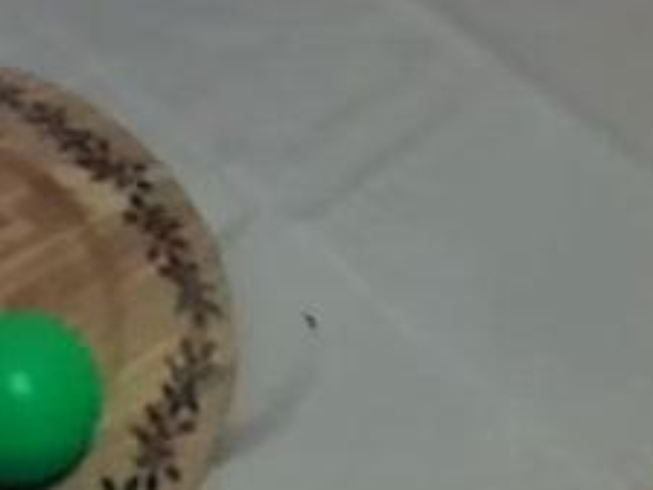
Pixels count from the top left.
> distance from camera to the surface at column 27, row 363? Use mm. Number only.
389
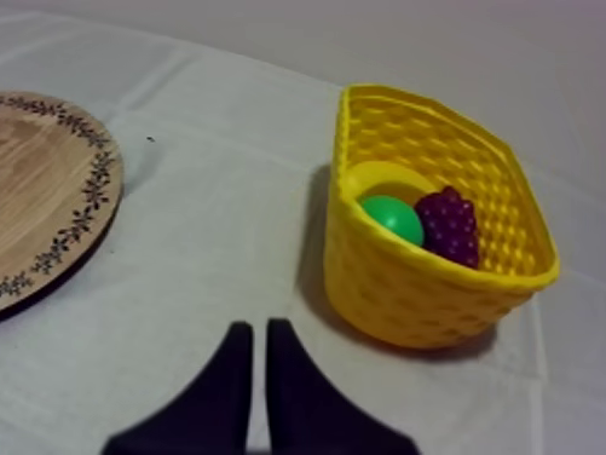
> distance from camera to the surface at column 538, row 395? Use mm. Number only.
338
